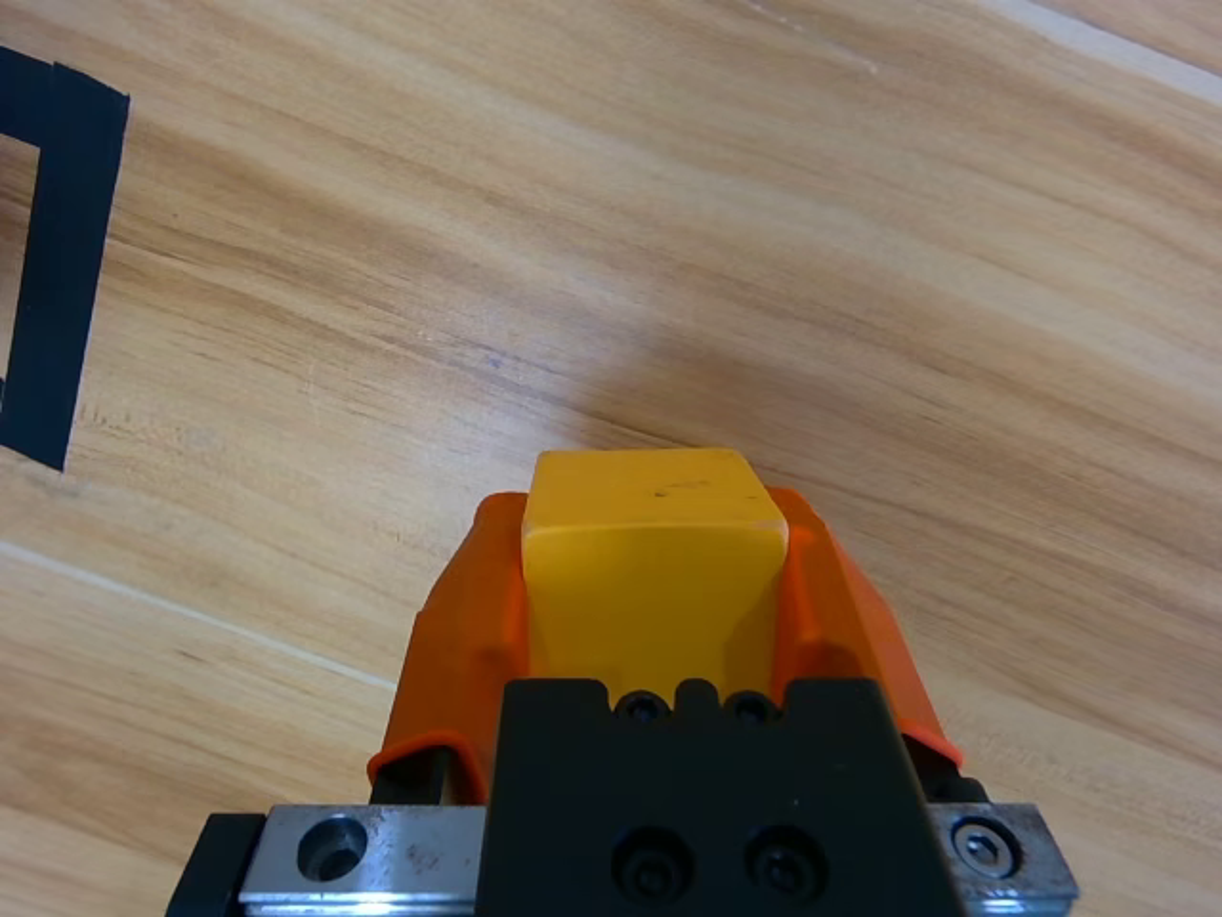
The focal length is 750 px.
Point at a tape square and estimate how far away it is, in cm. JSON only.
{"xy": [56, 247], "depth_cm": 19.2}
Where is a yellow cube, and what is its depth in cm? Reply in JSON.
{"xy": [653, 554], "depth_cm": 11.5}
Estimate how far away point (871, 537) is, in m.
0.20
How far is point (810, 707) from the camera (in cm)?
8.0
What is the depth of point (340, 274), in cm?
19.0
